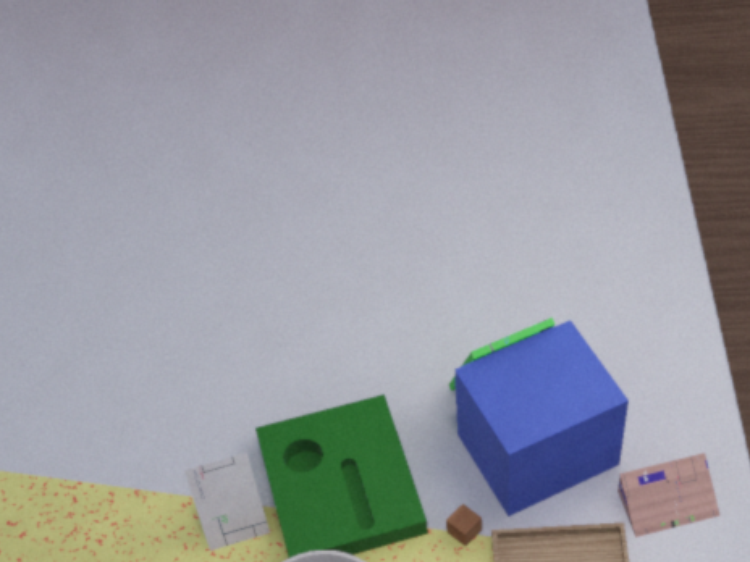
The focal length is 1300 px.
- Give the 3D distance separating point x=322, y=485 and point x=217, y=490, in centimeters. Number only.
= 8.1
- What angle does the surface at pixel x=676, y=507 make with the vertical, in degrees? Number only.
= 58
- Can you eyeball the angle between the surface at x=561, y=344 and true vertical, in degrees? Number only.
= 90
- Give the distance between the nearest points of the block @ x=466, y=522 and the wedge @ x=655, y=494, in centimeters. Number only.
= 11.2
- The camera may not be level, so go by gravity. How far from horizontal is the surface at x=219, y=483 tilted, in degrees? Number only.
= 67
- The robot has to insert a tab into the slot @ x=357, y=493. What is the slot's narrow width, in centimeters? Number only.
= 1.2
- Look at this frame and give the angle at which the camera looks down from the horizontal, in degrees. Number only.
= 50
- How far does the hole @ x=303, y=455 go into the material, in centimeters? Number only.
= 1.8
